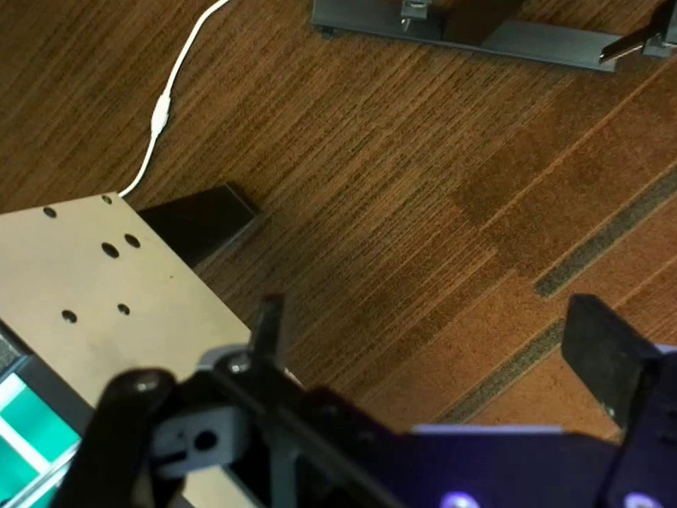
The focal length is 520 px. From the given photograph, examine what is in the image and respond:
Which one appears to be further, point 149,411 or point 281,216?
point 281,216

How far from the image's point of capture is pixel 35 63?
3.854ft

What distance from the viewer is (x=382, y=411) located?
1237 millimetres

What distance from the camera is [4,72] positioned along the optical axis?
1186 mm

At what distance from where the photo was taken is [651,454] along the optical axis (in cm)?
8.1

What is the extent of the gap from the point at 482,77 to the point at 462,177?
0.651 feet

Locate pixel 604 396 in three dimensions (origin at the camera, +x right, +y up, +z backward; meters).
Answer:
(0.070, -0.038, -0.138)

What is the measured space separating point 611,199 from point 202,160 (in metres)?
0.864

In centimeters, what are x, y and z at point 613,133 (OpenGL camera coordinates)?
(53.8, 23.5, -102.6)

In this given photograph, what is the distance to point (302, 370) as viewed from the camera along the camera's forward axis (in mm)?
1240

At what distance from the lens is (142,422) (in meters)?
0.094

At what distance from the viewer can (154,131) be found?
1143mm

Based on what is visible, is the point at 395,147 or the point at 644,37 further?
the point at 395,147

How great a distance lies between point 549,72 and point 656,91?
0.659 ft

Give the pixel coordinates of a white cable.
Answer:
(161, 116)

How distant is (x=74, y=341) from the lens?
0.401 metres

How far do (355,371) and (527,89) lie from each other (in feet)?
2.336

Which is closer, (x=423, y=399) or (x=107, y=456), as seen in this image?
(x=107, y=456)
